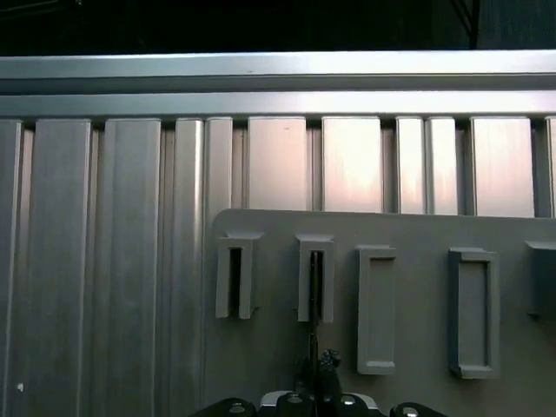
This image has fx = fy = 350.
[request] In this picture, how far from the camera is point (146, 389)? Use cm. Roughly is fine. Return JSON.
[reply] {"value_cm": 18}
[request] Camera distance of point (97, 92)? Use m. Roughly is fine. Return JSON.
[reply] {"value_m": 0.19}
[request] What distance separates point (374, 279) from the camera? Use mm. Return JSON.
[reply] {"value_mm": 167}
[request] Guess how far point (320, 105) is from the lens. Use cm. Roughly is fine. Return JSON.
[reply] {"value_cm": 18}
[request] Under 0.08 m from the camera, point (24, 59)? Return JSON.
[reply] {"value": false}
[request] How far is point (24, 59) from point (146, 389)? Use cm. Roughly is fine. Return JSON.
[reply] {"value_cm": 19}
